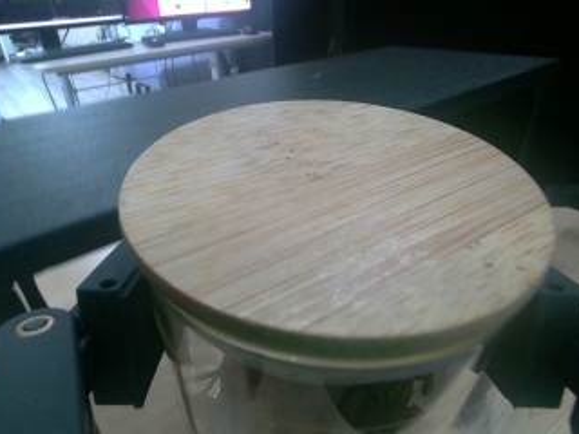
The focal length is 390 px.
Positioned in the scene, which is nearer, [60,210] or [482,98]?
[60,210]

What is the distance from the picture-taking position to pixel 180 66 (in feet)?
9.139

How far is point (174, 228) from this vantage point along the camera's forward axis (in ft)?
0.211

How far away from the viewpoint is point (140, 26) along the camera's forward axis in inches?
71.11

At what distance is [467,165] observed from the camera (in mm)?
82

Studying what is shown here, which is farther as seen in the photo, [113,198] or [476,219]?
[113,198]

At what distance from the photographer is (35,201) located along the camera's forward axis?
0.163 metres

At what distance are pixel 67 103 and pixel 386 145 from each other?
1.902 meters

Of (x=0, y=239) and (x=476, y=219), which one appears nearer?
(x=476, y=219)

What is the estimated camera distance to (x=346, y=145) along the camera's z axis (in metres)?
0.088

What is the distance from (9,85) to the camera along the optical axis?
4228mm

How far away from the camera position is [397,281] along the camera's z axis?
5.7 centimetres

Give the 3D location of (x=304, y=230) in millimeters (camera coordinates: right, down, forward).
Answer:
(2, 2, 65)

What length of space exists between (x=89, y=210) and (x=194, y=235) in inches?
4.36

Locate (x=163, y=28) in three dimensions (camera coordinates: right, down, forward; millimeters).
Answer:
(-604, -907, 1854)

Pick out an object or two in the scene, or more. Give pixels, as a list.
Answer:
- glass jar (292, 398)

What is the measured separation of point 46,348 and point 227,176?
4.2 cm

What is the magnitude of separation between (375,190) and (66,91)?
1.866 metres
